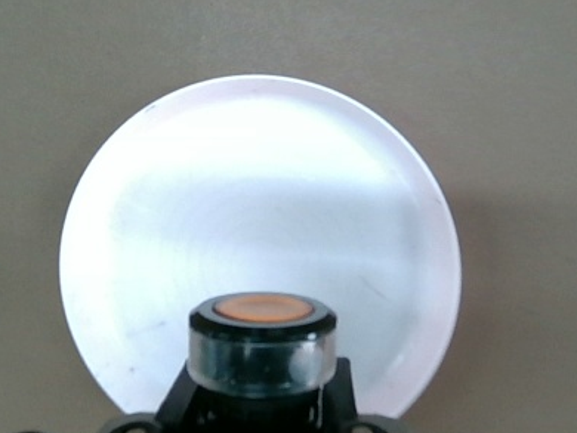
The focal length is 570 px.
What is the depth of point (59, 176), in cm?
28.2
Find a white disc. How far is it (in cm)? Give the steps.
Position in the image: (249, 182)
Endpoints: (61, 241), (458, 248)
Size in pixels = sqrt((458 - 61)^2 + (248 - 241)^2) = 397 px
Actual size ≈ 18.3 cm
Distance from the camera = focal length * actual size / size in pixels = 570 * 18.3 / 397 = 26.3 cm
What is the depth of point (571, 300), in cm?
27.5
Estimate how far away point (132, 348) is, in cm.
28.3
